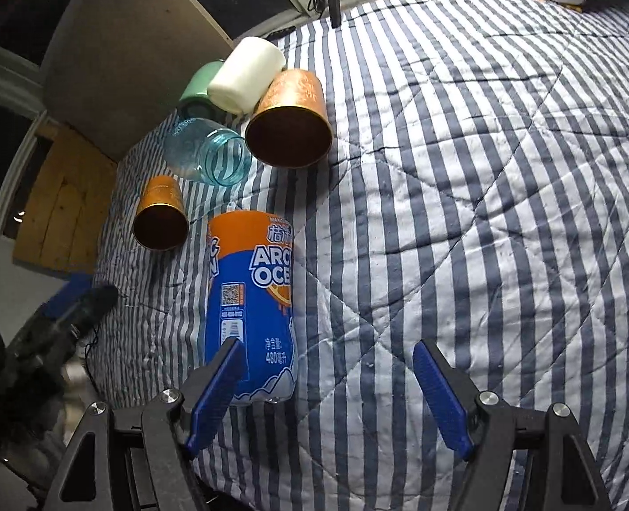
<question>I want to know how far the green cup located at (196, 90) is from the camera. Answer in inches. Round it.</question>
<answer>approx. 15 in</answer>
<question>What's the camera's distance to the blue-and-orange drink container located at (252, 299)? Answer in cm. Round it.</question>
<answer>approx. 21 cm</answer>
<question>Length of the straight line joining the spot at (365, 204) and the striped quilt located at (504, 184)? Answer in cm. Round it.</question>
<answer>approx. 13 cm</answer>
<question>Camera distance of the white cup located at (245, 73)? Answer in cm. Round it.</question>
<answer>approx. 35 cm</answer>
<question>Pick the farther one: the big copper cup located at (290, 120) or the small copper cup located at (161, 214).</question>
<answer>the small copper cup</answer>
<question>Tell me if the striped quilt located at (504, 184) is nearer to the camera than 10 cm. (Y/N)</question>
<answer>N</answer>
